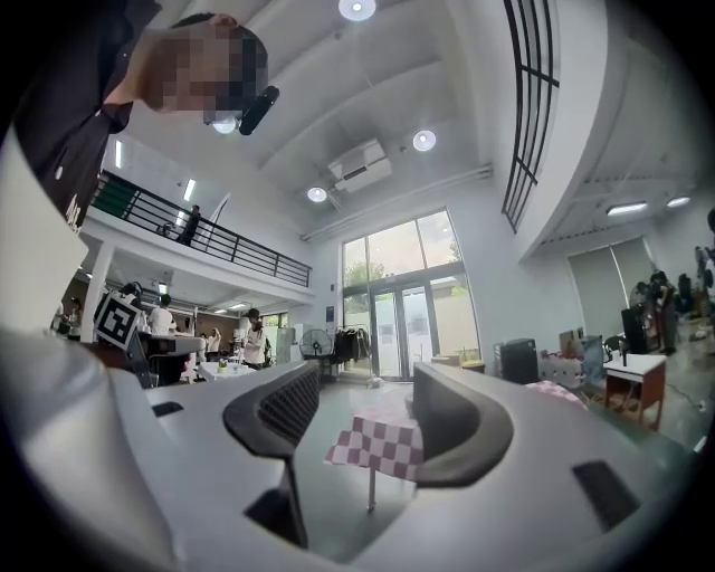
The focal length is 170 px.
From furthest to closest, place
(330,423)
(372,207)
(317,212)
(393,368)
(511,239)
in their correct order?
1. (317,212)
2. (372,207)
3. (393,368)
4. (511,239)
5. (330,423)

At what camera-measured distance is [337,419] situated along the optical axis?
6.637 ft

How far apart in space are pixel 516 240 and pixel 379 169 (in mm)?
3594

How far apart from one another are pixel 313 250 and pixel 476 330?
5.702 metres

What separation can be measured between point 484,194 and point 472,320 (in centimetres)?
316.7

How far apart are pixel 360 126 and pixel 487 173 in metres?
3.422

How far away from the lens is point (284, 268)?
15.834 feet

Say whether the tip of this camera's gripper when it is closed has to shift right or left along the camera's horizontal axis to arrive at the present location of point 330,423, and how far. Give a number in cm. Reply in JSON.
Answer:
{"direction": "left", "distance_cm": 44.3}

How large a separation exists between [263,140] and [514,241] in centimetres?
684.2

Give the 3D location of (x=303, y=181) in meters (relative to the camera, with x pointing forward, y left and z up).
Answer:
(4.846, 1.944, 3.286)

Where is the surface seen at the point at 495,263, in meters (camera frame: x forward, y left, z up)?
(3.081, -2.882, 0.408)

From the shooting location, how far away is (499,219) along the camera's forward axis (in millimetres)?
3169

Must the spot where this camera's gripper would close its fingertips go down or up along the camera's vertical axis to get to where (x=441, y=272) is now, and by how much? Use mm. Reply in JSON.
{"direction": "up", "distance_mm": 292}

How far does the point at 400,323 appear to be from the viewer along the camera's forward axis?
4.106 metres

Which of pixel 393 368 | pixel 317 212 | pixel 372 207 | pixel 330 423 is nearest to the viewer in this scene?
pixel 330 423

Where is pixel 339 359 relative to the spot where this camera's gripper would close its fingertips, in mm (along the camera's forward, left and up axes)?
(4057, 617, -1986)

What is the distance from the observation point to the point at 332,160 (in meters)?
4.248

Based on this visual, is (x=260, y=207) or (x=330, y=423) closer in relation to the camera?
(x=330, y=423)

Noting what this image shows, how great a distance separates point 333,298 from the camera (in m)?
5.049

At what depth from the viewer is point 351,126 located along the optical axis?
129.68 inches

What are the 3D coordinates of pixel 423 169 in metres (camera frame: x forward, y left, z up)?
(4.306, -1.829, 3.371)

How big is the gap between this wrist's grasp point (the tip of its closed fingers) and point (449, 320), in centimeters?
403.5

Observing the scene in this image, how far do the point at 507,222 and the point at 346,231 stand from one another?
15.094 feet

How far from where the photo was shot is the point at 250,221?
4198 millimetres

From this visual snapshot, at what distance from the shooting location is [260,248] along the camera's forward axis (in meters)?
4.386

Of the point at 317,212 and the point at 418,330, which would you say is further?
the point at 317,212
